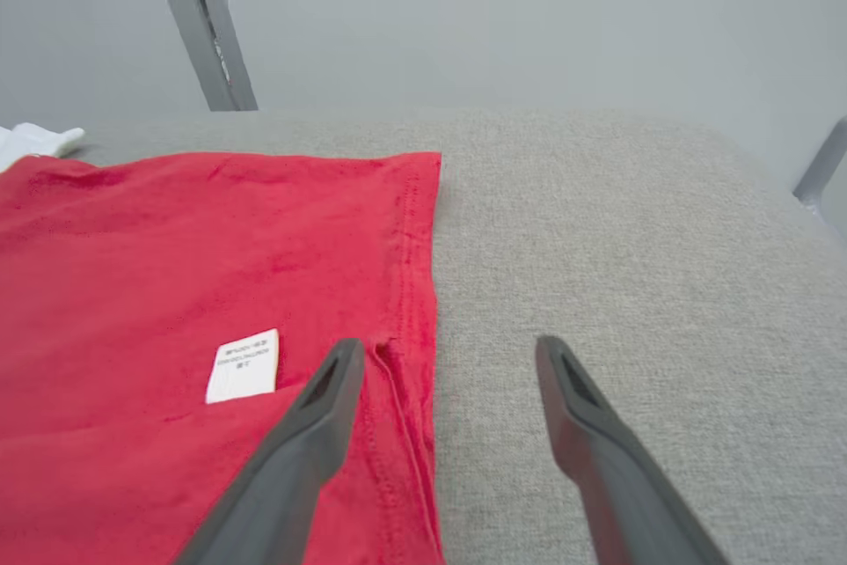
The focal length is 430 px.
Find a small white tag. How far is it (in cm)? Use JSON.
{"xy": [243, 375], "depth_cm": 17.3}
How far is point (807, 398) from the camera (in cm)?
17.9
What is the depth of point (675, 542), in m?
0.06
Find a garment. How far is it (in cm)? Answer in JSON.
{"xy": [70, 275], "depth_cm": 21.8}
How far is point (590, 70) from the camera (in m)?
0.63
